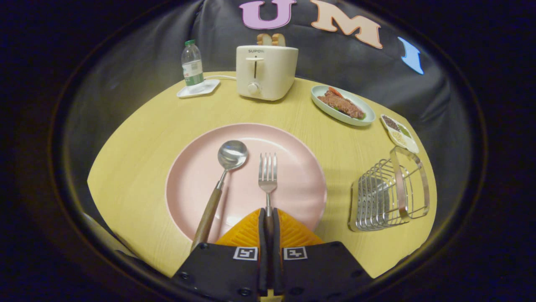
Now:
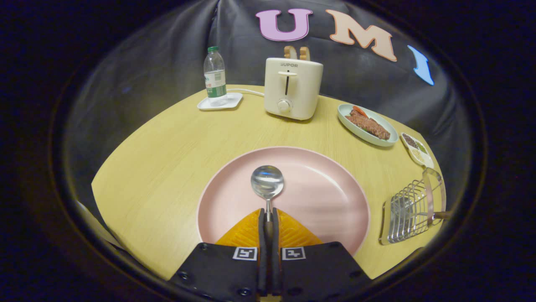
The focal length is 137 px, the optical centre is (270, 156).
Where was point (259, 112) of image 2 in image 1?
[233, 95]
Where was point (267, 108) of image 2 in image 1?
[239, 91]
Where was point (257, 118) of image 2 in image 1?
[231, 100]
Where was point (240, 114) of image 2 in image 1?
[216, 98]
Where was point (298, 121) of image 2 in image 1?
[268, 102]
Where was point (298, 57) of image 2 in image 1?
[271, 43]
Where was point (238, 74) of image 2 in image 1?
[219, 61]
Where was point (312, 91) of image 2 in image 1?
[282, 74]
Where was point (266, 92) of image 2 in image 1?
[237, 77]
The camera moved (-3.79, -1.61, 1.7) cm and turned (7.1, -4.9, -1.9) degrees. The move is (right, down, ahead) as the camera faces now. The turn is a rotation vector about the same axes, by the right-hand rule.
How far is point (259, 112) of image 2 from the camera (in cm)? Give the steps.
Same point in image 1: (233, 95)
Lens distortion: too large to triangulate
Estimated depth ≈ 34.9 cm
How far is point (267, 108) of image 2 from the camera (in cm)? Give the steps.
Same point in image 1: (239, 91)
Lens distortion: too large to triangulate
Estimated depth ≈ 31.7 cm
